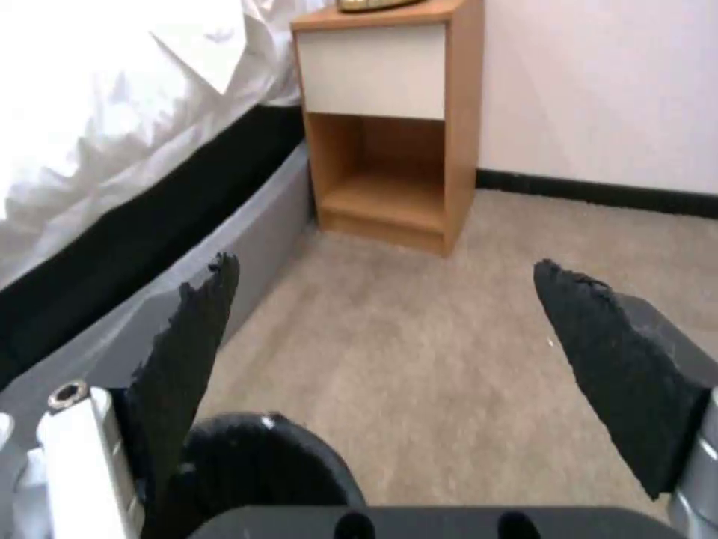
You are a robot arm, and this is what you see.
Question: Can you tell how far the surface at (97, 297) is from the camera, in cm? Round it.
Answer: 60 centimeters

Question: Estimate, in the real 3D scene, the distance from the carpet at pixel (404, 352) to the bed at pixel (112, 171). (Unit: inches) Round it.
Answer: 22 inches

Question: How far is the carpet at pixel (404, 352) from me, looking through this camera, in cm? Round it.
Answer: 75 centimeters

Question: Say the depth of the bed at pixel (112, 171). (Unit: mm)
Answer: 573 millimeters

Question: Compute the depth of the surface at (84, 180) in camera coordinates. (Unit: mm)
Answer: 536 millimeters

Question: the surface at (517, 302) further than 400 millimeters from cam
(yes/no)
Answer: yes

